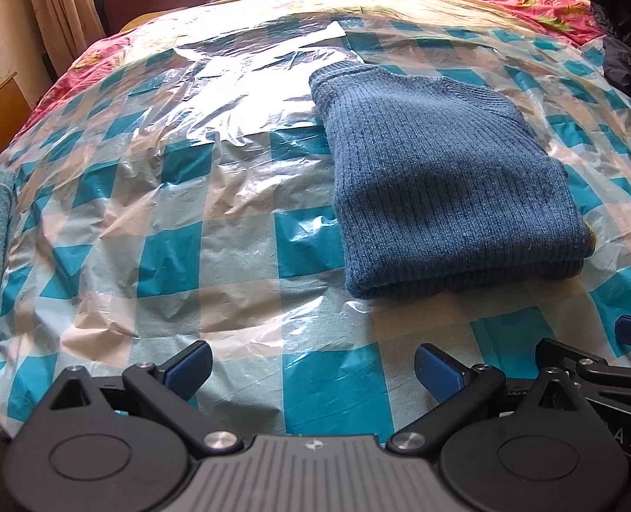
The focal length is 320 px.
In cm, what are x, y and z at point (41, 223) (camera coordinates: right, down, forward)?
(-30.3, -4.0, 25.9)

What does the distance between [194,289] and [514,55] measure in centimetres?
56.6

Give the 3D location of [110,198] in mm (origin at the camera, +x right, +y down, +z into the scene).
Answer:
(-200, -58, 263)

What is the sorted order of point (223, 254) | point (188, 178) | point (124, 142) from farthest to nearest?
point (124, 142) → point (188, 178) → point (223, 254)

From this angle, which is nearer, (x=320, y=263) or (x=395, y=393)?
(x=395, y=393)

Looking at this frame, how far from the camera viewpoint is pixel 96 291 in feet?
0.666

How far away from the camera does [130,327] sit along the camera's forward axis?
197 millimetres

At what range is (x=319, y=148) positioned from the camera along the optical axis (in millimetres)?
272

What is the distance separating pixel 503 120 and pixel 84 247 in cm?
36.5

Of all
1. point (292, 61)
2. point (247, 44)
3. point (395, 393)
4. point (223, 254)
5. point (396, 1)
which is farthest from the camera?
point (396, 1)

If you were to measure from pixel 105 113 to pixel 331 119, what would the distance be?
1.196ft

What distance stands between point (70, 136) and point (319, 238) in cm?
41.9

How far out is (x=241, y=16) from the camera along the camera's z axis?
625 mm

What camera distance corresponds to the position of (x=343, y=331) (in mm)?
182

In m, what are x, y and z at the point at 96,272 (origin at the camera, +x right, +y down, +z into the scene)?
(-0.175, 0.011, 0.214)

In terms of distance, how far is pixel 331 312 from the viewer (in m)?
0.192

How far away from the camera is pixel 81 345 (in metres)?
0.174

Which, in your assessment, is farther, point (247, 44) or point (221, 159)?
point (247, 44)

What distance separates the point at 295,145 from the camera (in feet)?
0.909

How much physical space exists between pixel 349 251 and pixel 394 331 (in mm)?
53

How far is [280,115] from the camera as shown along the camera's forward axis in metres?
0.306

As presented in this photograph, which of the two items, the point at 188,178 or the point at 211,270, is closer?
the point at 211,270

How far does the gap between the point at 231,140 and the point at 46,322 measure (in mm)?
235
